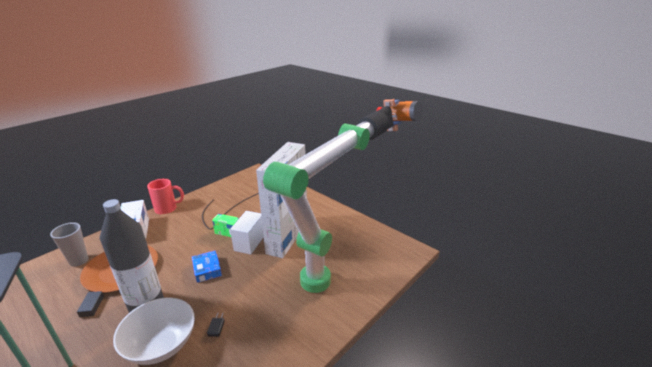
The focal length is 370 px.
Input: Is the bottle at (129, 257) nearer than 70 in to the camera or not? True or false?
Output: true
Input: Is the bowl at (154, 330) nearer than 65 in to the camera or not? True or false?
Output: true
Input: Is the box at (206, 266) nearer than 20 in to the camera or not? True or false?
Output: false
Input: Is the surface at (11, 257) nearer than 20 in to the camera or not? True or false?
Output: false
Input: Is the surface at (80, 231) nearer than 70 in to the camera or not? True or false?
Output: true
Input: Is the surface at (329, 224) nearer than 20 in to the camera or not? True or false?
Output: false
